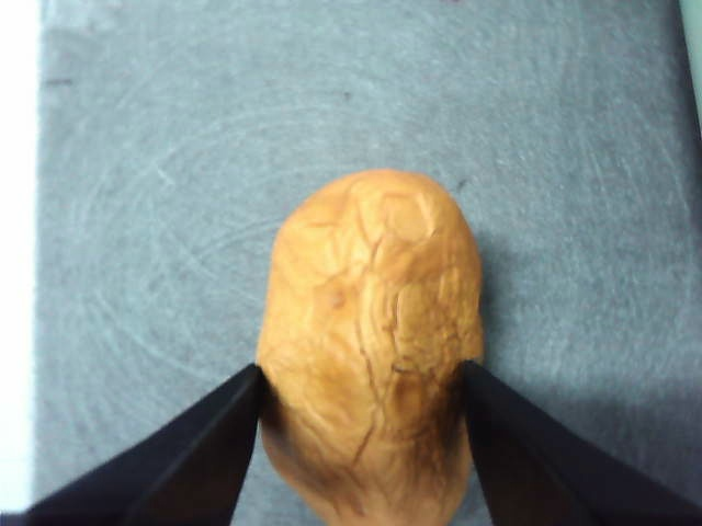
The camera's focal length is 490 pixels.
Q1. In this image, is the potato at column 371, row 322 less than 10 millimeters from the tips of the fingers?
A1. no

